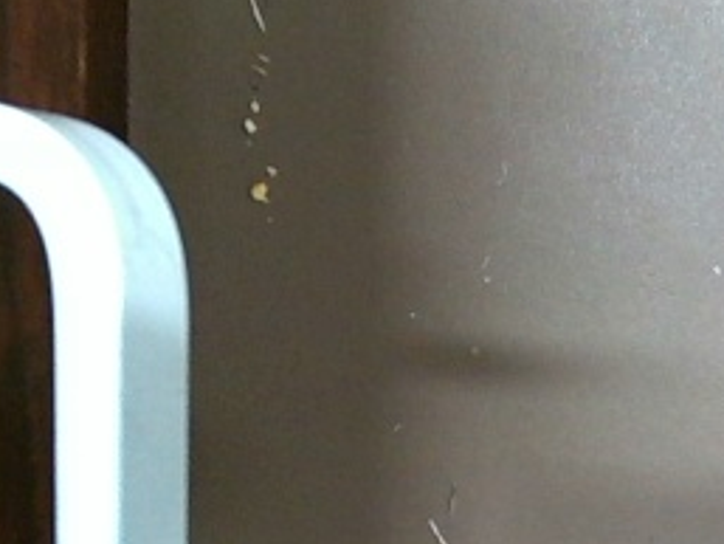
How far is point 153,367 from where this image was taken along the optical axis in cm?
11.5

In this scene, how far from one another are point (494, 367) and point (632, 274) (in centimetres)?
4.1

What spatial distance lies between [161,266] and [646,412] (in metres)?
0.16

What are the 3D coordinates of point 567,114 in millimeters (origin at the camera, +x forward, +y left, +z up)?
(257, -49, 37)

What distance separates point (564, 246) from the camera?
259mm

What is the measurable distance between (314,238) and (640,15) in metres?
0.10

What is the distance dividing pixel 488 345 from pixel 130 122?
0.11 meters

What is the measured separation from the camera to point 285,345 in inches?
11.36

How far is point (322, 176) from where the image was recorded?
283mm

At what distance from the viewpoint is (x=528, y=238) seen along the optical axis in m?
0.26

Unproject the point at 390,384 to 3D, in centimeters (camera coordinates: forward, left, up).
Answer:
(27.7, -0.8, -2.9)

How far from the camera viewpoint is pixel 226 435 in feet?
0.97

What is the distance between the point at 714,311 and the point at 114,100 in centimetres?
15.9

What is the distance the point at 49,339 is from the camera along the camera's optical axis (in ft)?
0.49

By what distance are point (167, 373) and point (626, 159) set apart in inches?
6.38

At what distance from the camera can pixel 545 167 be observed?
26.0 cm

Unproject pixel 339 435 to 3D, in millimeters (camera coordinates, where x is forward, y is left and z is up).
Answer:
(283, 5, -42)

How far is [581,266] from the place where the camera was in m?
0.26
